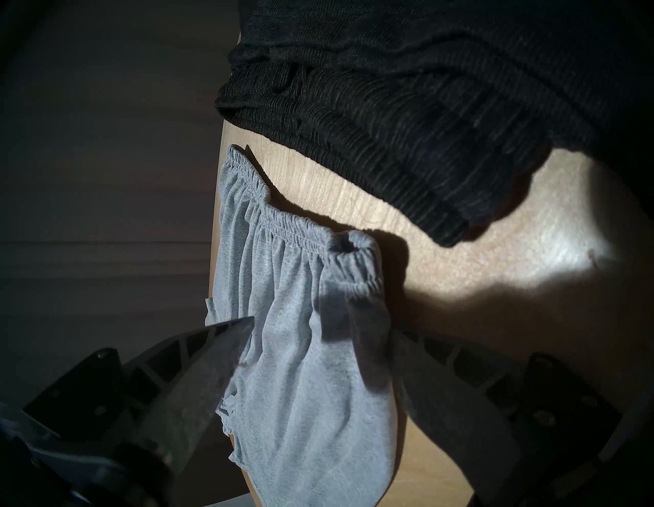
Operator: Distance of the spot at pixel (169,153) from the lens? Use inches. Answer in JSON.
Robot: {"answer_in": 30.6}
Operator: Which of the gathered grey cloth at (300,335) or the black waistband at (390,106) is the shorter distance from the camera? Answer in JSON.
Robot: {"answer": "black waistband"}
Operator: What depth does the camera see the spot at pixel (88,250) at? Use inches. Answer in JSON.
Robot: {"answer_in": 29.9}
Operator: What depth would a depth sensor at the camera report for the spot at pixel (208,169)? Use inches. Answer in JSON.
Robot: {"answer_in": 34.0}
